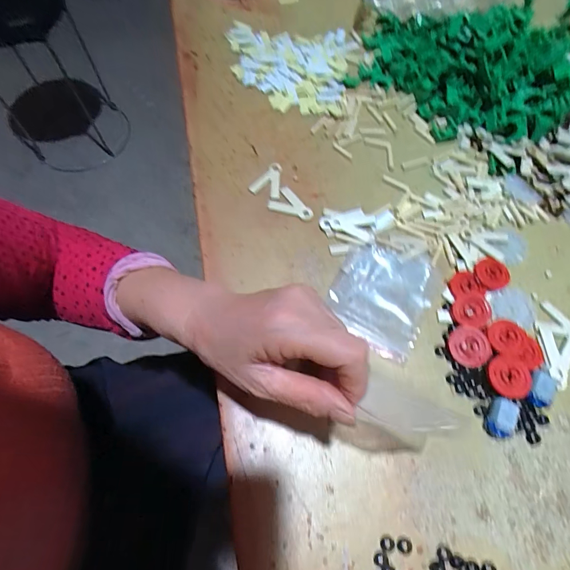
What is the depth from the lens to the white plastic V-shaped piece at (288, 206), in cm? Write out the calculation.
Edges: (280, 188), (311, 219)
Real size parallel to the image plane ~ 4.4 cm
Apparent size = sqrt((311 - 280)**2 + (219 - 188)**2) = 44 px
Focal length ~ 370 px
Depth = focal length * real size / apparent size = 370 * 4.4 / 44 = 37.0 cm
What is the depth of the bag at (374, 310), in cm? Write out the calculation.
Edges: (420, 254), (379, 355)
Real size parallel to the image plane ~ 9.9 cm
Apparent size = sqrt((420 - 379)**2 + (355 - 254)**2) = 109 px
Depth = focal length * real size / apparent size = 370 * 9.9 / 109 = 33.6 cm
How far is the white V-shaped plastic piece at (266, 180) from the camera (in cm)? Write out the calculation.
Edges: (273, 163), (273, 199)
Real size parallel to the image plane ~ 3.8 cm
Apparent size = 199 - 163 = 36 px
Depth = focal length * real size / apparent size = 370 * 3.8 / 36 = 39.1 cm
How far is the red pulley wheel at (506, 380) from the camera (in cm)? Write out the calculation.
Edges: (487, 377), (532, 377)
Real size parallel to the image plane ~ 3.5 cm
Apparent size = 532 - 487 = 45 px
Depth = focal length * real size / apparent size = 370 * 3.5 / 45 = 28.8 cm
